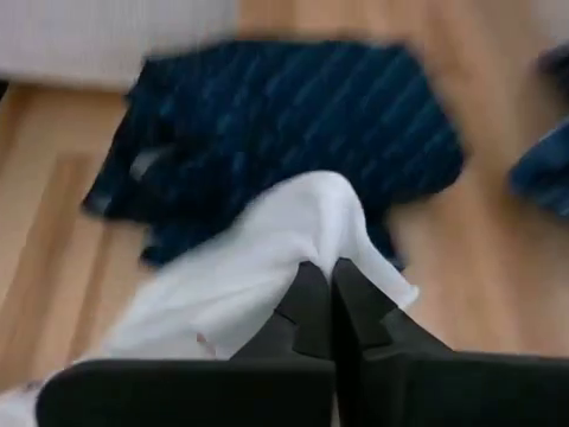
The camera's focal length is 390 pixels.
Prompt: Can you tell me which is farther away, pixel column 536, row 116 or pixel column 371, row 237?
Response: pixel column 536, row 116

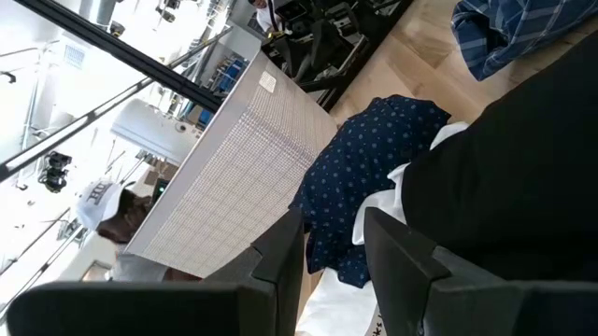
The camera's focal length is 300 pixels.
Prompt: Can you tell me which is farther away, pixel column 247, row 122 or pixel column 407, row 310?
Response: pixel column 247, row 122

